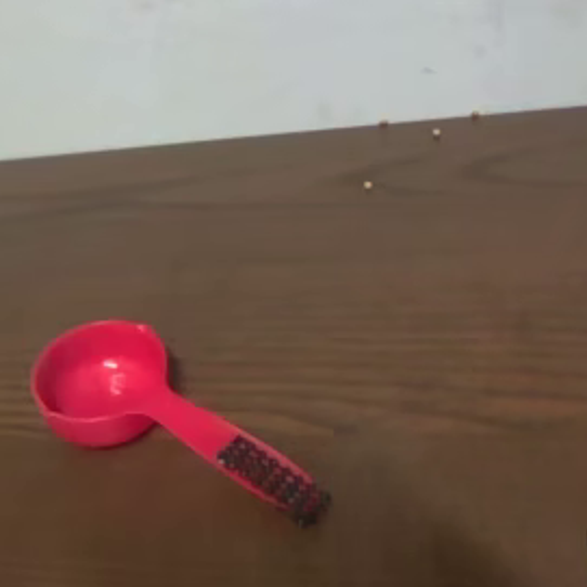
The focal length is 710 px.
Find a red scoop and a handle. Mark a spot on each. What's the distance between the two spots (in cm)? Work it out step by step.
Red scoop: at (102, 395), depth: about 34.9 cm
Handle: at (224, 445), depth: about 29.9 cm
Gap in the image plane: about 6.4 cm
Depth gap = 34.9 - 29.9 = 5.0 cm
Straight-line distance = sqrt(gap in the image plane^2 + depth gap^2) = sqrt(6.4^2 + 5.0^2) = 8.1 cm
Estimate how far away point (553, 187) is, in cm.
47.3
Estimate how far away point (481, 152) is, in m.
0.532
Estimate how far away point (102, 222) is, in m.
0.529
